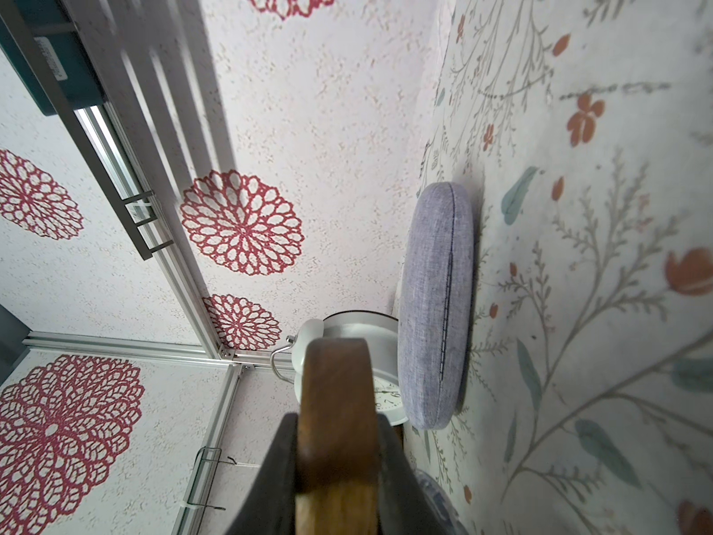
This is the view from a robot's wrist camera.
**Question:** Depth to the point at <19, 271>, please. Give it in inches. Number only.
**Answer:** 22.9

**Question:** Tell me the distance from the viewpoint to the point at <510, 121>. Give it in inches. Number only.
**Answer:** 6.4

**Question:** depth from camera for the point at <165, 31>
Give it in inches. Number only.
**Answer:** 12.4

